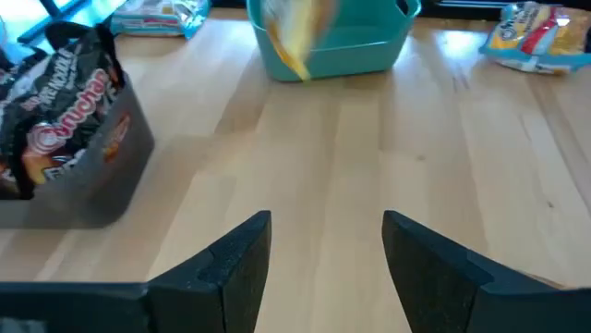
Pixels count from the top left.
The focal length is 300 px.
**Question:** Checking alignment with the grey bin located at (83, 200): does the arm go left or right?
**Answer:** Looks like left.

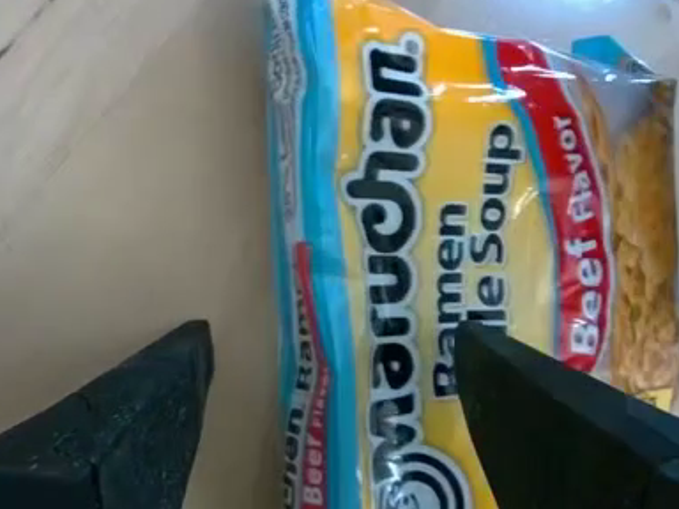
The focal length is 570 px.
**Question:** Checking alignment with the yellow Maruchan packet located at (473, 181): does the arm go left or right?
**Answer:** Looks like right.

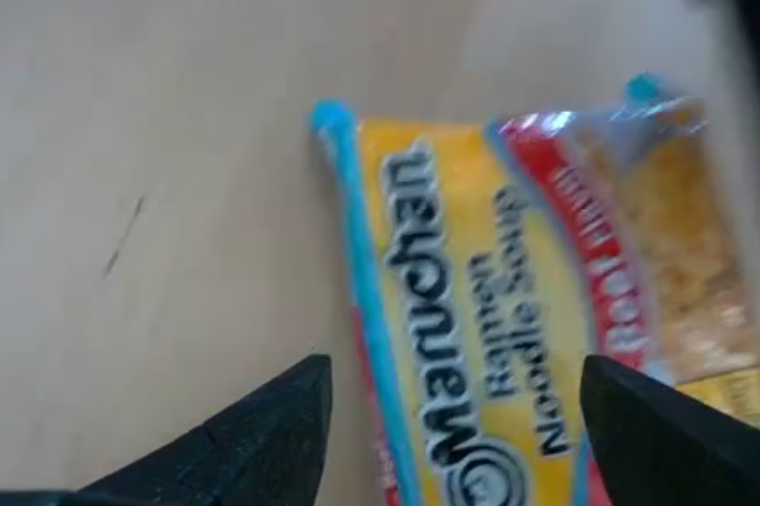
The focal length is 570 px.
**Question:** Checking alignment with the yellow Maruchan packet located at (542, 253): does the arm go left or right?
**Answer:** Looks like right.

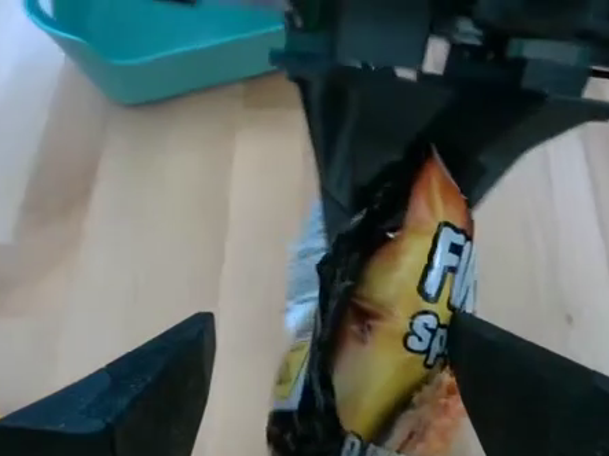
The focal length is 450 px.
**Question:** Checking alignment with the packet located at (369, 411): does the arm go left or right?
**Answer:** Looks like right.

